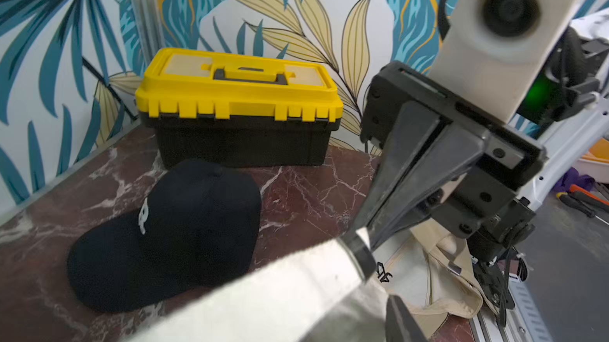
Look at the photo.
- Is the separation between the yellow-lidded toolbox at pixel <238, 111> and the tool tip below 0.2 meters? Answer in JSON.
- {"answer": false}
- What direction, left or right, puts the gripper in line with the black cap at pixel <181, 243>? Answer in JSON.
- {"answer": "left"}
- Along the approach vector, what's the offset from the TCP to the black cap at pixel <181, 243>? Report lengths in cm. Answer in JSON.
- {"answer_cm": 19.0}
